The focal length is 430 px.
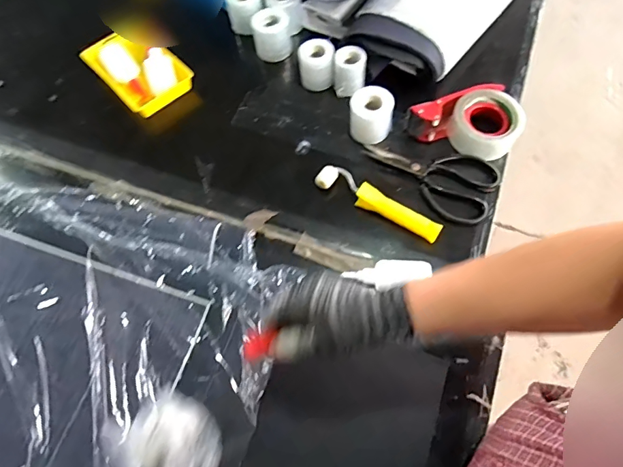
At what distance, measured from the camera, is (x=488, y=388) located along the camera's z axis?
1.766ft

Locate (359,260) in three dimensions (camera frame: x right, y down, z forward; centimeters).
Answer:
(7.0, 3.9, 62.2)

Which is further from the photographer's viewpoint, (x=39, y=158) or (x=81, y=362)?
(x=39, y=158)

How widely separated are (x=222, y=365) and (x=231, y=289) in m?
0.095

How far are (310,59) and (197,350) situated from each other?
1.605 ft

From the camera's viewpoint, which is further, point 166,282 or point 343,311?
point 166,282

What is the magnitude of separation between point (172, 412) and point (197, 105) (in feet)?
1.883

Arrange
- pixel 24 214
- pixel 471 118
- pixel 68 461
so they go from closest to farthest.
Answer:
pixel 68 461 < pixel 24 214 < pixel 471 118

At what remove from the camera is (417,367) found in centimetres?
53.5

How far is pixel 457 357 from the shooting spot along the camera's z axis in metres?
0.557

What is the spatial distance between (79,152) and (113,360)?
36.8 cm

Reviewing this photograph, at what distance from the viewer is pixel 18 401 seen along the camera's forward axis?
54.5 centimetres

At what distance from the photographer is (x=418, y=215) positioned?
24.45 inches

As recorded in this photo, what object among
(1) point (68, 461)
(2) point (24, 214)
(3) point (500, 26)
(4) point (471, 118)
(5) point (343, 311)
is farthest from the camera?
(3) point (500, 26)

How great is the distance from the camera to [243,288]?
56.0 centimetres

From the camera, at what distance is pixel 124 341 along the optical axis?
0.555 m

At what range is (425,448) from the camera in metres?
0.513

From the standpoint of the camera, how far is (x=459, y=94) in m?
0.670

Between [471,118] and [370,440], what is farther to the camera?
[471,118]

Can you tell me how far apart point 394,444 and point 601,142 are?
5.282 ft

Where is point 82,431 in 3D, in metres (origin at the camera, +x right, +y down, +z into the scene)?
(-0.274, 0.238, 0.522)

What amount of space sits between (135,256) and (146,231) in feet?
0.153

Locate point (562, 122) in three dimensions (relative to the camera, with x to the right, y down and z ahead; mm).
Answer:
(977, -431, 1648)
